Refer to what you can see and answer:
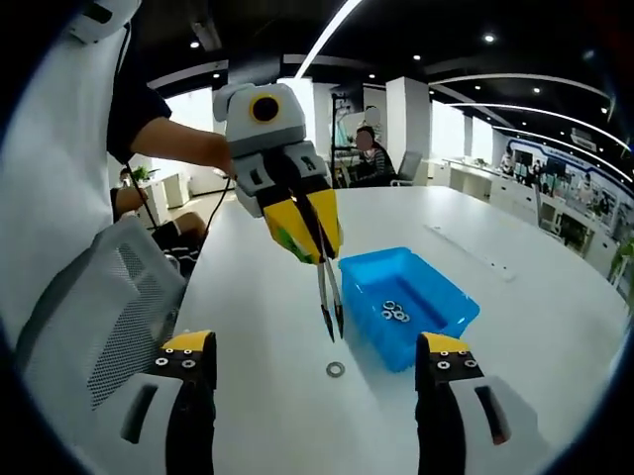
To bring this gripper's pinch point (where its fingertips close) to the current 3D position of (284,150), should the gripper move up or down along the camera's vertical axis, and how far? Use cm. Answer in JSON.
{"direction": "up", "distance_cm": 14.7}

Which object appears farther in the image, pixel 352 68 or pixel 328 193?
pixel 352 68

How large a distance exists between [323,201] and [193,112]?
4.807 metres

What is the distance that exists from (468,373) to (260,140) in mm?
234

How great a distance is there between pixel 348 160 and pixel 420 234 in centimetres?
207.7

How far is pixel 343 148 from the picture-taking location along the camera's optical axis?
1889 mm

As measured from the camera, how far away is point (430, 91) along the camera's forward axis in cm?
351.3

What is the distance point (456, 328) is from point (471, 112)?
271.00 inches

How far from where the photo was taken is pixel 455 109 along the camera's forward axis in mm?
3930

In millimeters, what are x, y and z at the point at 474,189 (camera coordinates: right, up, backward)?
(2500, 837, -2598)

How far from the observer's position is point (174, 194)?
3.243 meters

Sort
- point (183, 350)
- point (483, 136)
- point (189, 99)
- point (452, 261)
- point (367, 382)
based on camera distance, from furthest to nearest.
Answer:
point (483, 136) → point (189, 99) → point (452, 261) → point (367, 382) → point (183, 350)

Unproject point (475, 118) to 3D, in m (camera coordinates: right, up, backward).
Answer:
(4.561, 3.568, -3.934)

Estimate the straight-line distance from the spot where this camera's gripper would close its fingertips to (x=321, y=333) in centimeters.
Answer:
11.9

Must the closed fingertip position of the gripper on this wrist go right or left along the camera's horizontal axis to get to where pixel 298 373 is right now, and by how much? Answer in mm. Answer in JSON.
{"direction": "left", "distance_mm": 24}

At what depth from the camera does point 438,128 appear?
4.029m

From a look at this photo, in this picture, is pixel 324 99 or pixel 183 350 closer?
pixel 183 350

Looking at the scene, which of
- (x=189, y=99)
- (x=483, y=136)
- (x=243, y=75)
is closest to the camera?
(x=243, y=75)

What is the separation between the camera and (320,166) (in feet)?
0.548

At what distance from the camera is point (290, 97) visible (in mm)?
152

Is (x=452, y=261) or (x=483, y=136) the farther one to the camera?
(x=483, y=136)

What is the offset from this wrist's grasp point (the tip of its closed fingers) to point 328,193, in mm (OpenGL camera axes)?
(3, 96, -18)

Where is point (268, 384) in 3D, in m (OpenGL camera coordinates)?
(-0.049, -0.144, -0.171)

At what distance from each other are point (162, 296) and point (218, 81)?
15.618ft

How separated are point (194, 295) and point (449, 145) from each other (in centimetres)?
597.0

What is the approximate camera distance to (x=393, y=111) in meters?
3.646

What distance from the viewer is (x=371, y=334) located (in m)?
0.216
